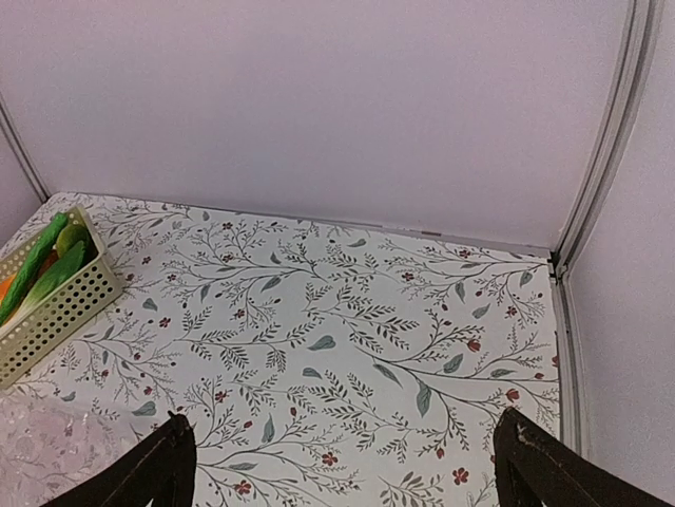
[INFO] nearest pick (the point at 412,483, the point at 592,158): The point at 412,483
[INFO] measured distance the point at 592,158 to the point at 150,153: 698 mm
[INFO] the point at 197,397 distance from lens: 360 mm
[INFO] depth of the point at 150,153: 573 mm
